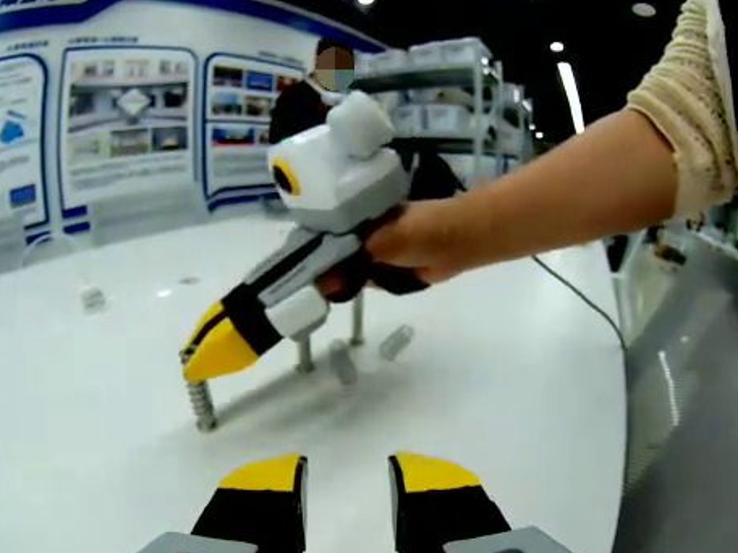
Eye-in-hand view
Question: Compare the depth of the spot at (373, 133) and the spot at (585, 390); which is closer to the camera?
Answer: the spot at (373, 133)

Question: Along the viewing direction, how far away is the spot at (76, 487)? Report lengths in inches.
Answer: around 4.9 inches

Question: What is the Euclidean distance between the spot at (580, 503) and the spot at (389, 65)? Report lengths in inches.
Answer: around 120.7 inches

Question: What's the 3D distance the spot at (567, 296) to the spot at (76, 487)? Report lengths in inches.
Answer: around 25.2 inches

